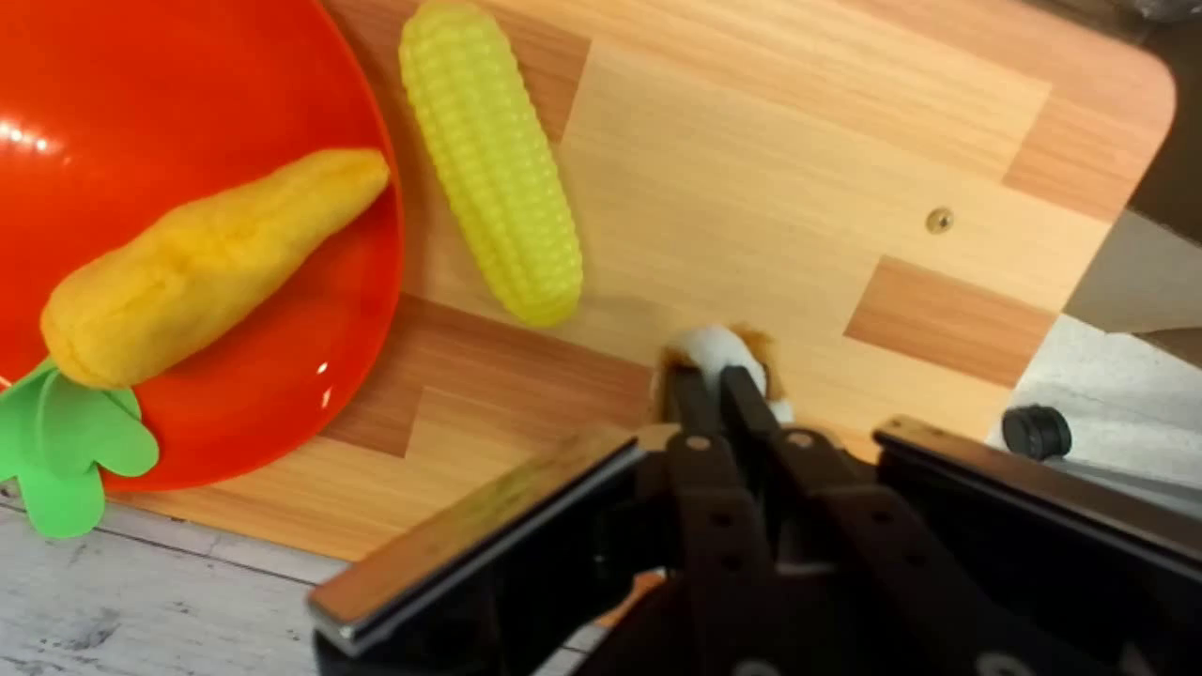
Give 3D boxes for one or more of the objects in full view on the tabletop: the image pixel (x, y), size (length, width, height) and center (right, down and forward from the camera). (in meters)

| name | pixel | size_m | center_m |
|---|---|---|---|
| yellow toy corn | [153, 301] | [0.098, 0.033, 0.046] | [-0.104, -0.026, 0.198] |

